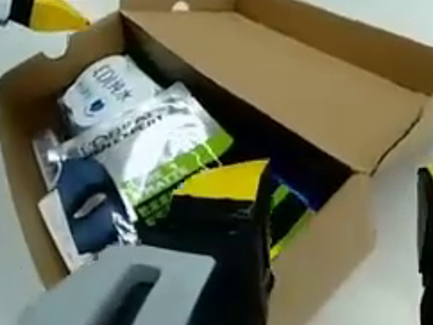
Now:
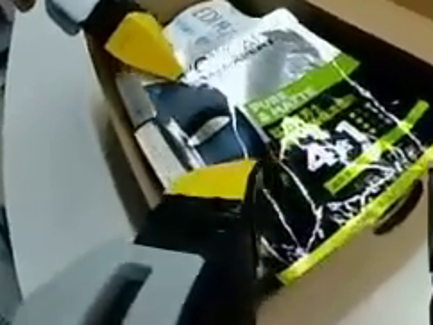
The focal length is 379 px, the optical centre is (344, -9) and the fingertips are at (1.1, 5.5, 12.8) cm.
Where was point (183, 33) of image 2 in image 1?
[81, 96]
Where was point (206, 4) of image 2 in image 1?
[106, 61]
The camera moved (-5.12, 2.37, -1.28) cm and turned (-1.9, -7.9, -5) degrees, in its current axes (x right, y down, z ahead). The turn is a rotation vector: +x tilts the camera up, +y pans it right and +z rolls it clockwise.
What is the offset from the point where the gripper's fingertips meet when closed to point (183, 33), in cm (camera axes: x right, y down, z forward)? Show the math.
Match in image 1: (81, 96)
Lens distortion: too large to triangulate
Estimated depth ≈ 29.0 cm
Right of the camera ≈ -13.2 cm
Down from the camera ≈ 3.4 cm
Offset = (right, down, depth) − fingertips = (-13.2, 3.4, 29.0) − (1.1, 5.5, 12.8) = (-14.3, -2.1, 16.2) cm
Between the fingers? no
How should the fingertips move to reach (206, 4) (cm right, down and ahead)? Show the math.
Match in image 1: (106, 61)
Lens distortion: too large to triangulate
Estimated depth ≈ 33.4 cm
Right of the camera ≈ -12.7 cm
Down from the camera ≈ 1.2 cm
Offset = (right, down, depth) − fingertips = (-12.7, 1.2, 33.4) − (1.1, 5.5, 12.8) = (-13.8, -4.3, 20.6) cm
Between the fingers? no
